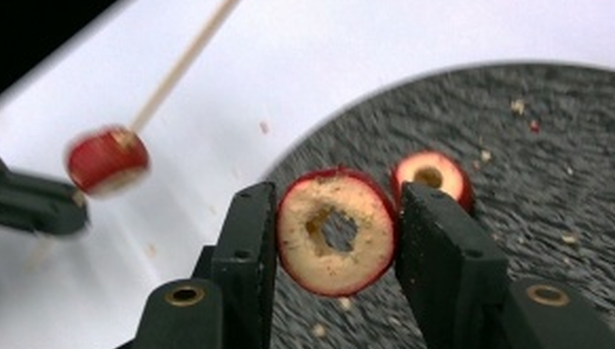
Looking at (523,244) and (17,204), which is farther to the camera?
(17,204)

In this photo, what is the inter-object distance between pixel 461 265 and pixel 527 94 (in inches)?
5.52

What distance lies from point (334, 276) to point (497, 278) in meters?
0.027

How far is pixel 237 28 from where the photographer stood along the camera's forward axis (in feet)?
1.097

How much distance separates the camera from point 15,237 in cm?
30.0

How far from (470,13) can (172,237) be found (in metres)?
0.201

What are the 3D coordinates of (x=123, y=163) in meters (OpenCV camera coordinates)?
(-0.071, -0.004, 0.175)

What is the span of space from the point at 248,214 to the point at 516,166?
13.0 cm

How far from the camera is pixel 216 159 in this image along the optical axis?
0.266 metres

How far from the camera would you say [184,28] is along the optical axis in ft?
1.198

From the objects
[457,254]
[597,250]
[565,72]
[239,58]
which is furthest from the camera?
[239,58]

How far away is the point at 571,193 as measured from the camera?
16.5 cm

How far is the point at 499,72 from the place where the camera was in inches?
7.64

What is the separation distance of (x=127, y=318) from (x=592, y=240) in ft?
0.677

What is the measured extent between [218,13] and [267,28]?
0.060 metres

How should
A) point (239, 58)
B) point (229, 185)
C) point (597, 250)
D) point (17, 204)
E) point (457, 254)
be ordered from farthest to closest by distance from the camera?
point (239, 58) > point (229, 185) > point (17, 204) > point (597, 250) > point (457, 254)

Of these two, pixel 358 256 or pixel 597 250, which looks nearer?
pixel 358 256

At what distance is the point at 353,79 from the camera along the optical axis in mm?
258

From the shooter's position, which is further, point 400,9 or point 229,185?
point 400,9

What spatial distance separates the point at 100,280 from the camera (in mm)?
249

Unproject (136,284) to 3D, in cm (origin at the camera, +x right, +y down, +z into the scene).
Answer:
(-9.0, 5.8, 23.7)

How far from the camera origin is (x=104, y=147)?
17.3 centimetres

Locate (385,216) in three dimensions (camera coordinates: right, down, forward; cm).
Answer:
(1.4, 0.8, 8.2)
